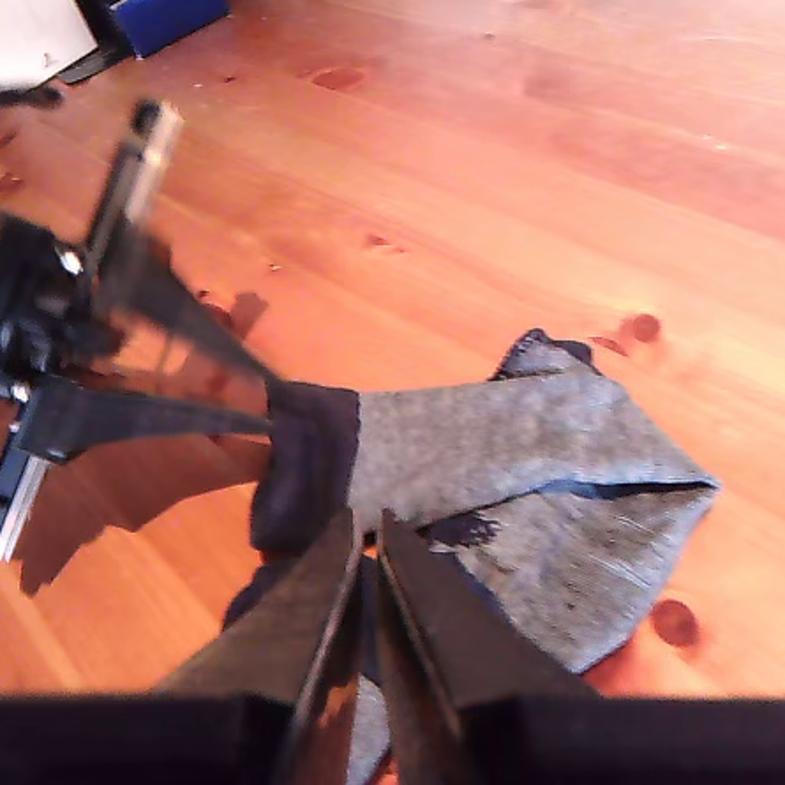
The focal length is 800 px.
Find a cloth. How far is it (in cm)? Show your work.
Location: (533, 471)
Opposite edges: (270, 389), (681, 547)
Span in the image = √((681 - 270)² + (547 - 389)²) = 440 px
Physical span ≈ 15.1 cm
Depth = focal length × physical span / span in the image = 800 × 15.1 / 440 = 27.5 cm
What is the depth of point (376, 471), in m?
0.298
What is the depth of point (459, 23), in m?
0.575
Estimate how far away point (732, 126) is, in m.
0.417
